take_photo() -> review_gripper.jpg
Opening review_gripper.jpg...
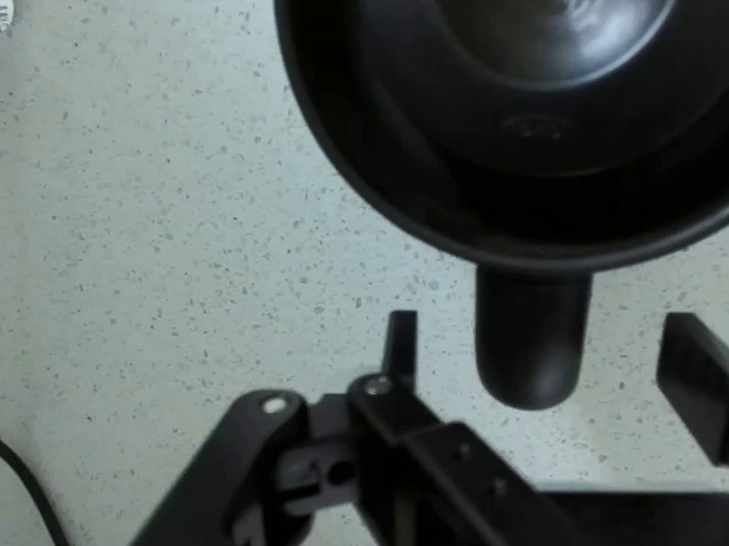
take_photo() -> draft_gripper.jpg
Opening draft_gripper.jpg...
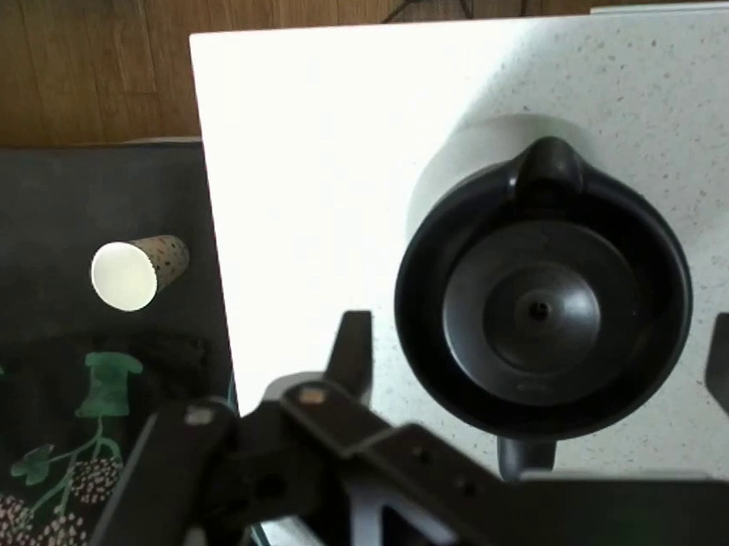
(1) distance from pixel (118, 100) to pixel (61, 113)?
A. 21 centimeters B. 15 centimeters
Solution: B
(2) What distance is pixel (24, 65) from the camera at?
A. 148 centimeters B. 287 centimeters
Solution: A
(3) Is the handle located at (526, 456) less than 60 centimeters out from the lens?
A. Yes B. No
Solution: A
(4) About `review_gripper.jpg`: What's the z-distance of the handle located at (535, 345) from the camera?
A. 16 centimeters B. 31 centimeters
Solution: A
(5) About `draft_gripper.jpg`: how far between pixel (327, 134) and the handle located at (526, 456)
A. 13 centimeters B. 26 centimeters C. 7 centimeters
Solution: B
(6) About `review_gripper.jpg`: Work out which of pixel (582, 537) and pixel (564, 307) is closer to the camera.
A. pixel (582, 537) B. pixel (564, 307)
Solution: A
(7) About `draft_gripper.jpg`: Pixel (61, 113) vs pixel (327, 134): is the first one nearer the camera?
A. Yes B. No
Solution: B
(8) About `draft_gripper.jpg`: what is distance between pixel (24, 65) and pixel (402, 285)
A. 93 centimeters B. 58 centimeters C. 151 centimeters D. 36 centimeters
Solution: C
